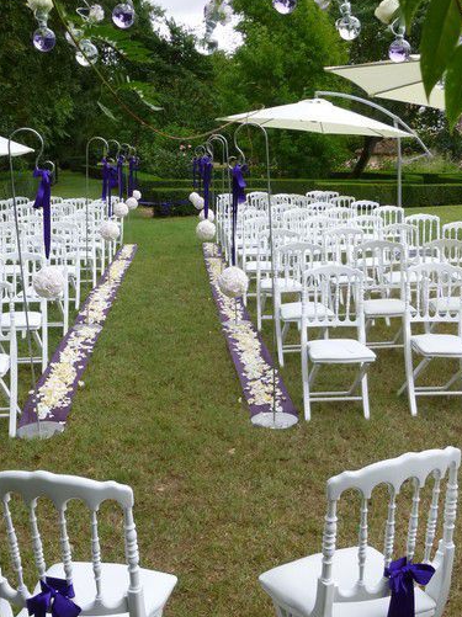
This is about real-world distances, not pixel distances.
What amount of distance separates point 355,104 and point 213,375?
19.7 metres

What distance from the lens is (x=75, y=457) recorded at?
193 inches

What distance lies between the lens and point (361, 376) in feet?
18.6

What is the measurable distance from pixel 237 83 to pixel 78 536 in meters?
18.9

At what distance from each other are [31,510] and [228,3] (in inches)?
74.2

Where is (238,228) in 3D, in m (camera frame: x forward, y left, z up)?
(10.43, -0.10, 1.11)

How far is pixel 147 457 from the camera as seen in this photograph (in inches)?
195

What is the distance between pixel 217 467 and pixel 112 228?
335cm

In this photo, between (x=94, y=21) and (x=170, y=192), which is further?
(x=170, y=192)

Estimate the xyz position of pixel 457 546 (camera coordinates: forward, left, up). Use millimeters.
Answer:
(3882, -1178, -1236)

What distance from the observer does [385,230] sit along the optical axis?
31.1 feet

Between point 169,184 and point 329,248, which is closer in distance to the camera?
point 329,248

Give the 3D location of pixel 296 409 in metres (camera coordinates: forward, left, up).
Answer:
(5.91, -0.51, -0.80)

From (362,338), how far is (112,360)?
8.13ft

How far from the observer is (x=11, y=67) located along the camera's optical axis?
11.9 metres

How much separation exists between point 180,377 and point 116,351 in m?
1.08

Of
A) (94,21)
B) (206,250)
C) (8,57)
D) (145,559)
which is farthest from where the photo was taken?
(206,250)

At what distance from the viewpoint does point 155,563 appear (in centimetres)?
373

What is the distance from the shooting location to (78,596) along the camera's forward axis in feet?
7.72

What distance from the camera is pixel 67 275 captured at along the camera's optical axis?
8.26 m

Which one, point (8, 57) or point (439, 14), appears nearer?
point (439, 14)

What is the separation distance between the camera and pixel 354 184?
23.4m

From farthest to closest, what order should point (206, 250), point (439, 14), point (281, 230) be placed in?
1. point (206, 250)
2. point (281, 230)
3. point (439, 14)
